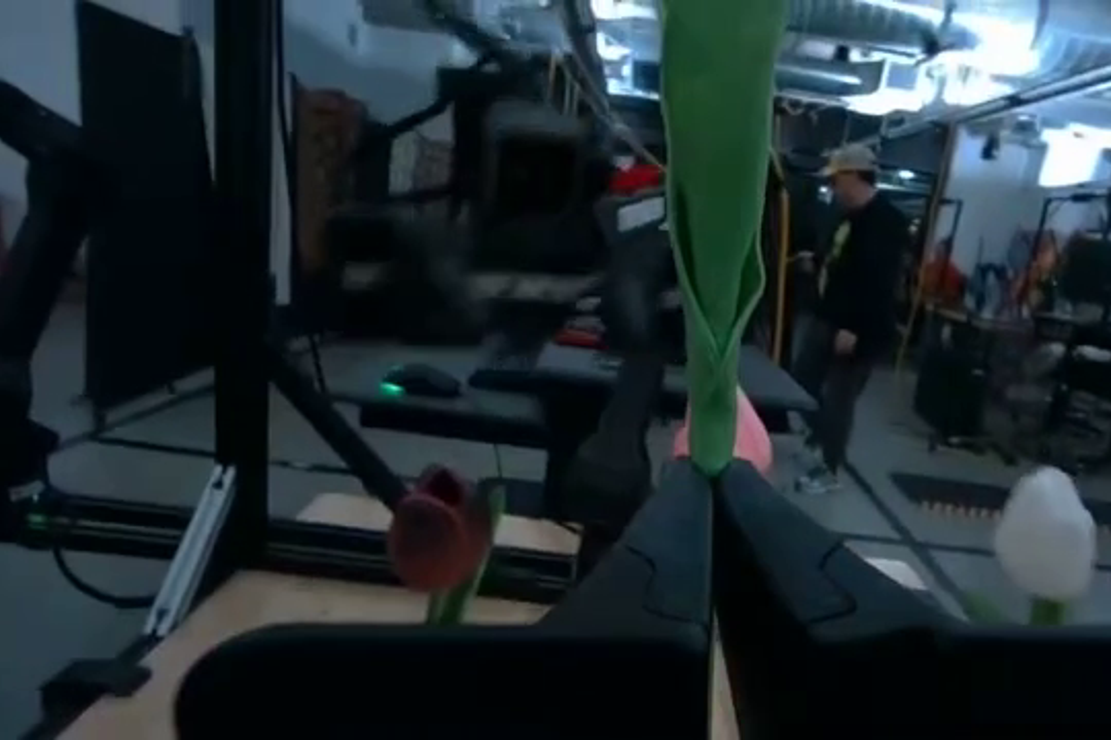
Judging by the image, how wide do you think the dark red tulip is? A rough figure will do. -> 3 cm.
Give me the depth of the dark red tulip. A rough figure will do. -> 20 cm.
